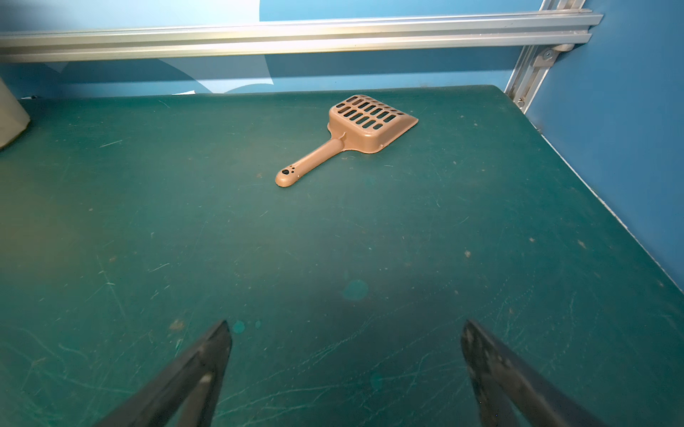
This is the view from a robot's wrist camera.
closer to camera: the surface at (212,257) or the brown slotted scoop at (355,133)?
Pretty sure it's the surface at (212,257).
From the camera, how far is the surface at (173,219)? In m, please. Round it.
0.24 m from the camera.
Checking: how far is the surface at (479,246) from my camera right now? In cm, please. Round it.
Approximately 21 cm.
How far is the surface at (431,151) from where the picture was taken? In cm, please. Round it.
Looks like 30 cm.
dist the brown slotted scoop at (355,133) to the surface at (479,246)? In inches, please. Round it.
roughly 7 in
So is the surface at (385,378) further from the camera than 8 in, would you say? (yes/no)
No.
